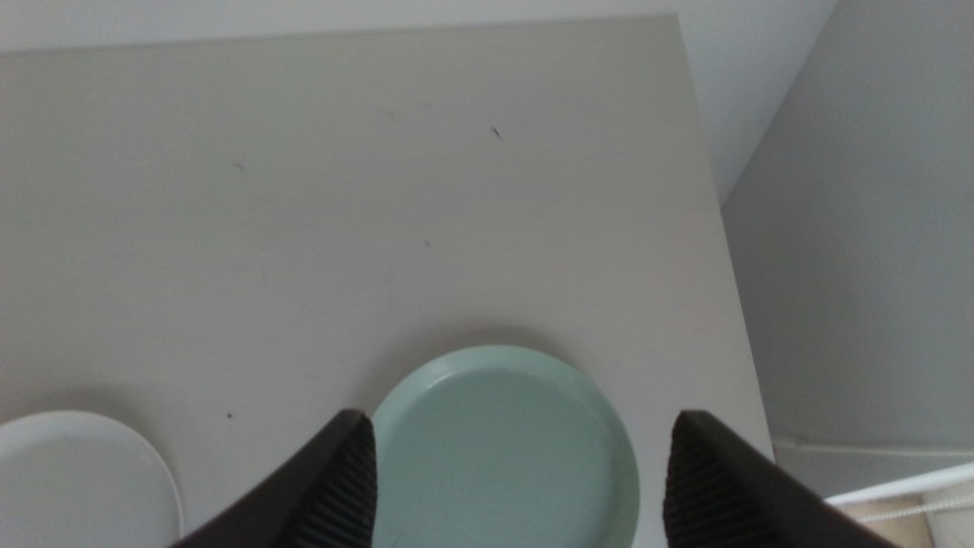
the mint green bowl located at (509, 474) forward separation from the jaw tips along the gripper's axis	11.4 inches
